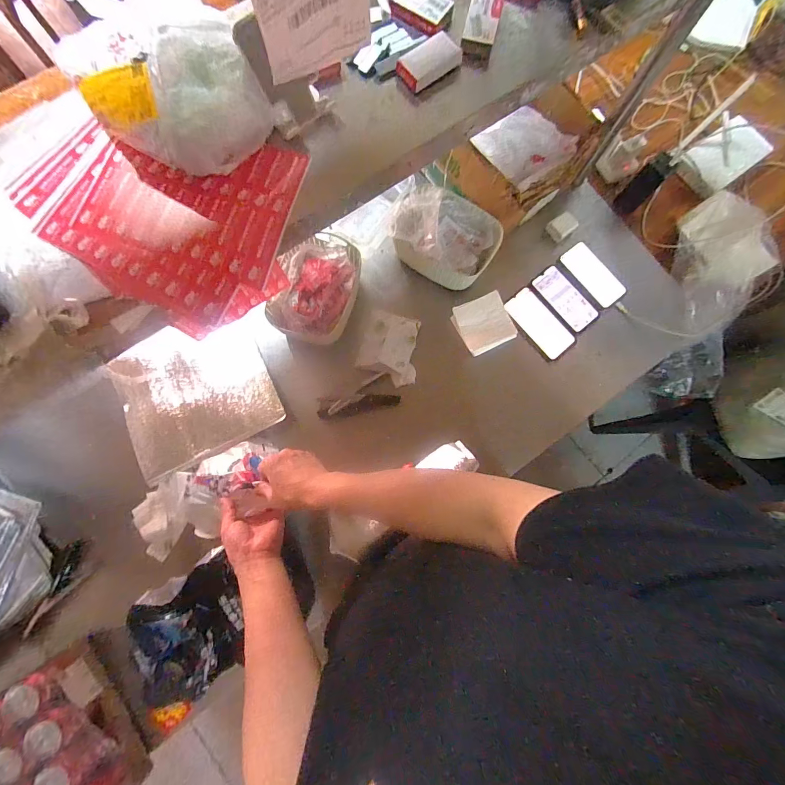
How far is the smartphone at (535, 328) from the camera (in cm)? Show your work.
Opposite edges: (513, 297), (564, 352)
Physical span across the line of sight ≈ 16.6 cm
Span in pixels = √((564 - 513)² + (352 - 297)²) = 75 px
Focal length ≈ 380 px
Distance from the camera = focal length × physical span / span in pixels = 380 × 16.6 / 75 = 84.1 cm
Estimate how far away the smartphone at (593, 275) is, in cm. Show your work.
Opposite edges: (569, 249), (617, 302)
Physical span across the line of sight ≈ 15.9 cm
Span in pixels = √((617 - 569)² + (302 - 249)²) = 72 px
Distance from the camera = focal length × physical span / span in pixels = 380 × 15.9 / 72 = 83.9 cm
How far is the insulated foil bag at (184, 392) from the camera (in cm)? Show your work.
Opposite edges: (125, 424), (262, 357)
Physical span across the line of sight ≈ 31.1 cm
Span in pixels = √((262 - 125)² + (424 - 357)²) = 153 px
Distance from the camera = focal length × physical span / span in pixels = 380 × 31.1 / 153 = 77.2 cm
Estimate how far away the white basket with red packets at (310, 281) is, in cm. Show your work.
Opposite edges: (335, 233), (296, 340)
Physical span across the line of sight ≈ 23.1 cm
Span in pixels = √((335 - 296)² + (340 - 233)²) = 114 px
Distance from the camera = focal length × physical span / span in pixels = 380 × 23.1 / 114 = 77.0 cm
